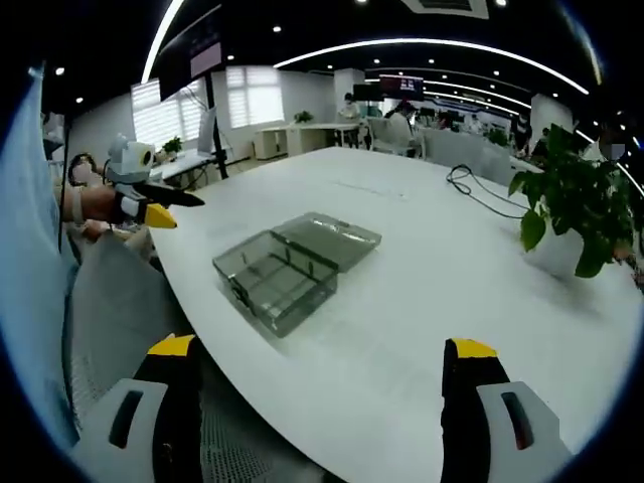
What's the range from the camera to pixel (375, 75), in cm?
422.1 cm
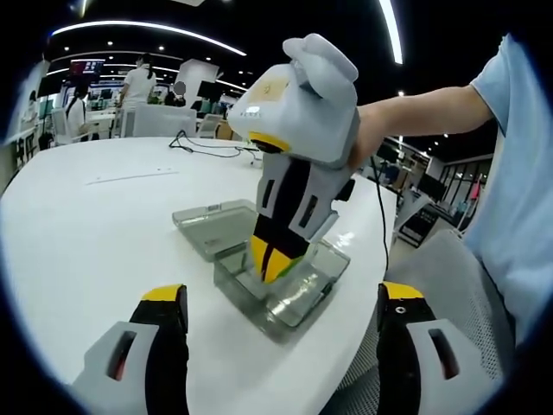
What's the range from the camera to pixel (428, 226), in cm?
204.1 cm
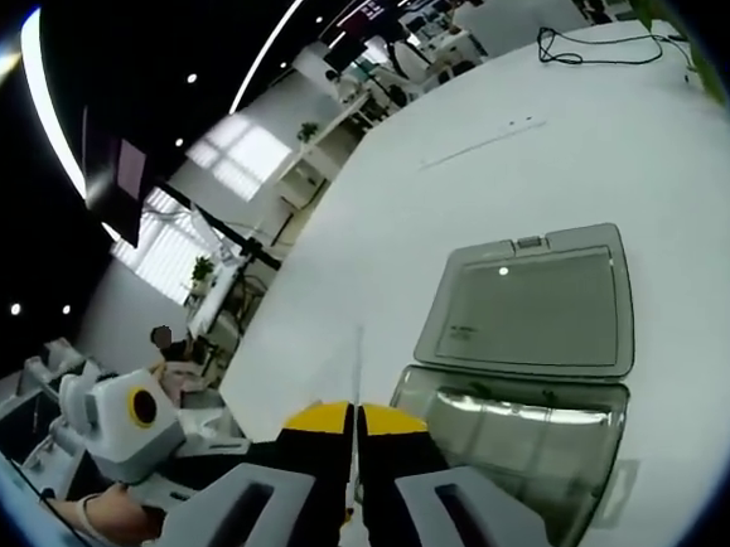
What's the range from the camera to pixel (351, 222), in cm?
57.4 cm
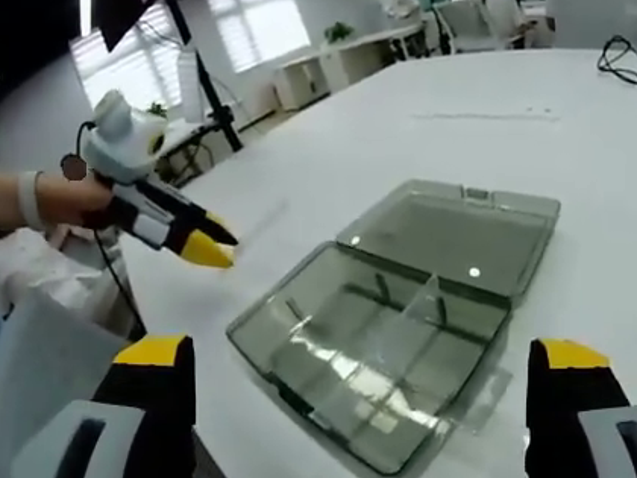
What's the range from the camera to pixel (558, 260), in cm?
20.0 cm
